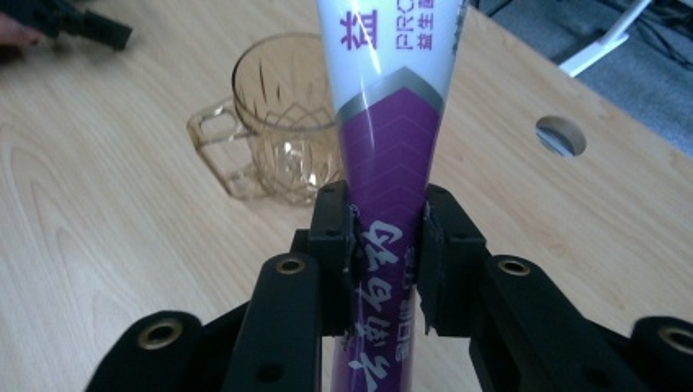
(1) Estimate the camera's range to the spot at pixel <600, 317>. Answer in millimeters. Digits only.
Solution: 258
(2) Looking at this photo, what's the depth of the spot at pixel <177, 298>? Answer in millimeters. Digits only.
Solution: 238
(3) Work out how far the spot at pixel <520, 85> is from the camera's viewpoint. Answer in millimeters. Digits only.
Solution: 373
